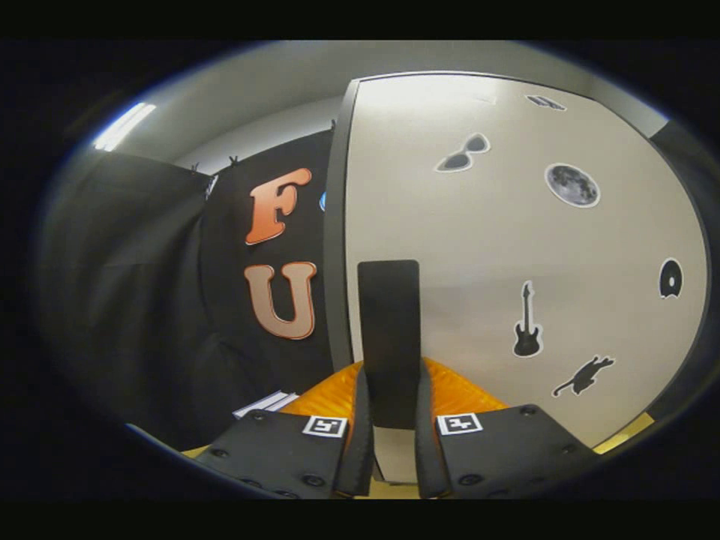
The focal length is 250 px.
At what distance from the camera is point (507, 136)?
0.158 m

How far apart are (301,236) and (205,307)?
584 mm

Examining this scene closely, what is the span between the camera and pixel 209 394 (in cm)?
80.0

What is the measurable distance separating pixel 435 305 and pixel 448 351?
0.129 ft

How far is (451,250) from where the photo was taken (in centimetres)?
16.1

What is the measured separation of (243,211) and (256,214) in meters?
0.093

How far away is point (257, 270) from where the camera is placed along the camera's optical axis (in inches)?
32.47

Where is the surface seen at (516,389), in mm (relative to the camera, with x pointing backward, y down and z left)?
(-132, 100, -111)

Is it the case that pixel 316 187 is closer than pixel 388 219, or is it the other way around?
pixel 388 219

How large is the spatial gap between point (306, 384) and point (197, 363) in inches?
20.87

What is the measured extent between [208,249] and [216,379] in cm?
64.4

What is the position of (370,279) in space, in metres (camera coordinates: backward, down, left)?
(-0.125, 0.005, -0.005)

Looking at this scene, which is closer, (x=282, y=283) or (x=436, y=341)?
(x=436, y=341)

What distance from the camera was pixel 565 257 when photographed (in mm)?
132

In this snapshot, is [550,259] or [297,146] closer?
[550,259]

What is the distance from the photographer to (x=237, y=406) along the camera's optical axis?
0.846 meters

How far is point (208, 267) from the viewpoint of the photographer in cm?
91.9

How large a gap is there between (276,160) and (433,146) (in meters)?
0.950

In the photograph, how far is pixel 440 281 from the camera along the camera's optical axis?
0.530ft

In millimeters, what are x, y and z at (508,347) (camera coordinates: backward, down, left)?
(-143, 63, -104)

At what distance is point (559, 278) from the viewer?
0.133 meters
